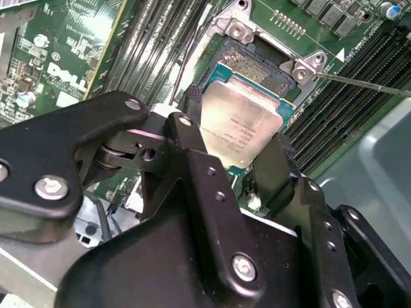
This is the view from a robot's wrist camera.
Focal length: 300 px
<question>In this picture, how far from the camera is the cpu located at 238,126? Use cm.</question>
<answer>14.8</answer>
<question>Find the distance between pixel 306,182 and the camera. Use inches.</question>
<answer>4.8</answer>
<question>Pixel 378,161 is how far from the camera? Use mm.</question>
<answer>185</answer>
